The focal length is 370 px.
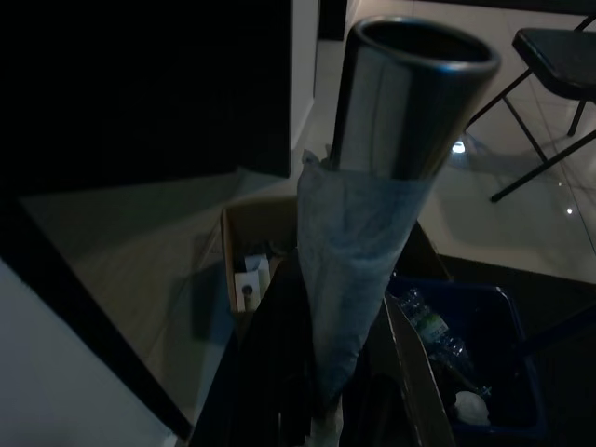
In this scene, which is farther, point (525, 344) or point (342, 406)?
point (525, 344)

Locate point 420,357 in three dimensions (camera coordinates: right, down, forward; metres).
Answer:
(0.022, 0.023, 0.067)

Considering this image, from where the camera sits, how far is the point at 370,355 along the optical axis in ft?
0.21

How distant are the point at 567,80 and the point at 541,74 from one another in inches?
2.56

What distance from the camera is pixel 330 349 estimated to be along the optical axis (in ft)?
0.21

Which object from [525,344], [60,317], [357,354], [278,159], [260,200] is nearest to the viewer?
[357,354]

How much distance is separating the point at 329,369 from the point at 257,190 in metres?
0.95

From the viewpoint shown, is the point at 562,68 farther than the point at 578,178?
No

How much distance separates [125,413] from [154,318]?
37.2 centimetres

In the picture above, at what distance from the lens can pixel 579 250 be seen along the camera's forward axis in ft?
3.03

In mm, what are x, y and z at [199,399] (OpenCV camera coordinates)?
(-185, 317, 689)

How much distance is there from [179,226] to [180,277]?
0.14m

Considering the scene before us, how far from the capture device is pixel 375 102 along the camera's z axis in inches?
1.90

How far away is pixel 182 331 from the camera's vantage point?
0.77 m

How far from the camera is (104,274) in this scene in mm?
839

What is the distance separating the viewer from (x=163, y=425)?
535 mm

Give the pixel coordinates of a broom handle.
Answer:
(372,214)

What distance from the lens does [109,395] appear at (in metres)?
0.38
